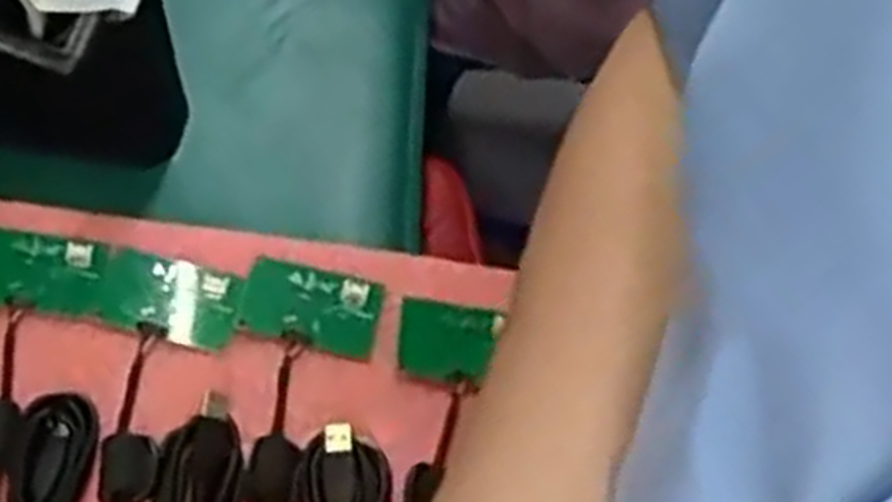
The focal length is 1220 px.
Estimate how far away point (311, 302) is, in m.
0.613
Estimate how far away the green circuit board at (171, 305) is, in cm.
61.2
